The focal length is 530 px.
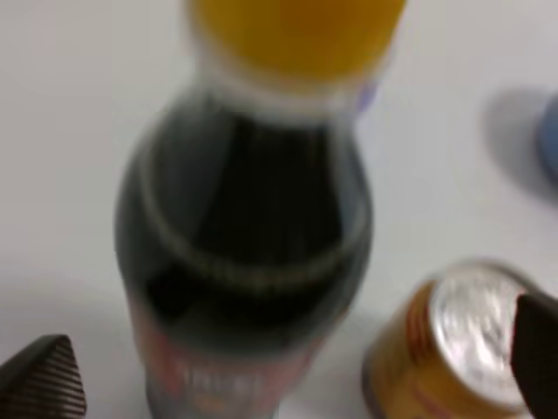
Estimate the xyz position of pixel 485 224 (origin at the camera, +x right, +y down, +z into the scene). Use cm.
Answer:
(12.2, 0.7, 32.2)

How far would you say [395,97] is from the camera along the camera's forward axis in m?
0.36

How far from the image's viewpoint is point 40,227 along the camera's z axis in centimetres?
26.6

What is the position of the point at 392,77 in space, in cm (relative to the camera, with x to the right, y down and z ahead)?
(7.7, -9.5, 37.5)

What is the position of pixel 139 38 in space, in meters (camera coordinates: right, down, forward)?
(-0.094, -0.113, 0.347)

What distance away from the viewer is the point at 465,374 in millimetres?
179

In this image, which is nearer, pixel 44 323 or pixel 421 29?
pixel 44 323

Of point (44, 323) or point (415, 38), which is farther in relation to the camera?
point (415, 38)

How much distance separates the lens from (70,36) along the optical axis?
1.099 feet

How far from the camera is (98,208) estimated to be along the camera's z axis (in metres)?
0.28

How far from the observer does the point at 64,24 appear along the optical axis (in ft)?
1.11

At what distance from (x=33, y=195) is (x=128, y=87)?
91 mm

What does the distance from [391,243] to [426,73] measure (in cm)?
14.9

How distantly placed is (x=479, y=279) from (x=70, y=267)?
0.19 metres

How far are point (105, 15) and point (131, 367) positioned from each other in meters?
0.23

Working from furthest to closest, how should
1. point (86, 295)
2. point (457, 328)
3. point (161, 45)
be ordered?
point (161, 45), point (86, 295), point (457, 328)

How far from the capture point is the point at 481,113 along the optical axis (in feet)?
1.22

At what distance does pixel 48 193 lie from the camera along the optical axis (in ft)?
0.91

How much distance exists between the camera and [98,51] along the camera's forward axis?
33.4cm

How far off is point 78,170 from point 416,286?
0.634 ft

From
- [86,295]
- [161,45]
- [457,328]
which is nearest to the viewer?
[457,328]

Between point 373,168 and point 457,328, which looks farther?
point 373,168

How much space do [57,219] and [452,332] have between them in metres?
0.20
